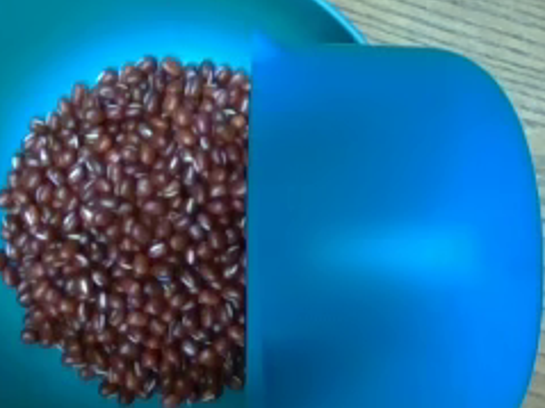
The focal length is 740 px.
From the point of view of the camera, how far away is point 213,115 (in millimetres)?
254

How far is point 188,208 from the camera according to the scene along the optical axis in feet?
0.81

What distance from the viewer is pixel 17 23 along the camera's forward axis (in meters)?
0.23

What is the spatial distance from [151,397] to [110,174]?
3.12 inches

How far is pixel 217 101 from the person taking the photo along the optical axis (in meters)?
0.26

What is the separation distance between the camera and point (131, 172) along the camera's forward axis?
0.824 ft

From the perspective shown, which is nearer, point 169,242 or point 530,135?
point 169,242

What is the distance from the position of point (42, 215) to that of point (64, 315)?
0.117ft

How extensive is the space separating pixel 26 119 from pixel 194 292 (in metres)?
0.09

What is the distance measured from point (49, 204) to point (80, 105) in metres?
0.04

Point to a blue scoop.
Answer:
[395, 260]

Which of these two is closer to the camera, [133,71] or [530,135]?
[133,71]

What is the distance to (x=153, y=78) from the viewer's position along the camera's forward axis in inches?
10.24

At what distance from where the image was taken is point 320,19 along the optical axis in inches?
8.14

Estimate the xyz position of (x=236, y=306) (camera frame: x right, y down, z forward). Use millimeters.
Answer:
(-12, 35, 250)

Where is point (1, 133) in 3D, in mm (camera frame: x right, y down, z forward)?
(-94, -24, 256)

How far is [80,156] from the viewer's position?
0.26 meters
